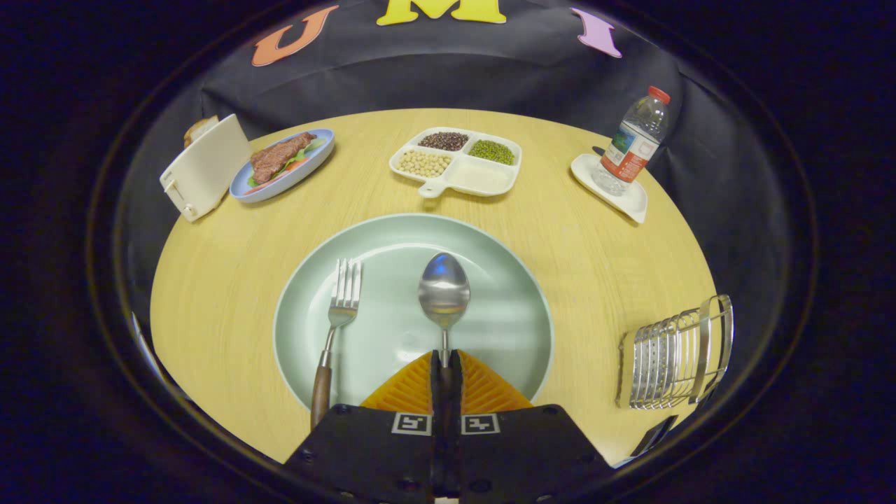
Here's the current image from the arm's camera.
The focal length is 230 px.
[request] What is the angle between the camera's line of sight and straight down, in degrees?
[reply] 31
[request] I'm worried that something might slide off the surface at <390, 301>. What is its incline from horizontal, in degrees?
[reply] 2
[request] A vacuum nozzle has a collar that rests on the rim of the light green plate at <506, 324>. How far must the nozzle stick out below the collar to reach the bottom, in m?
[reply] 0.02
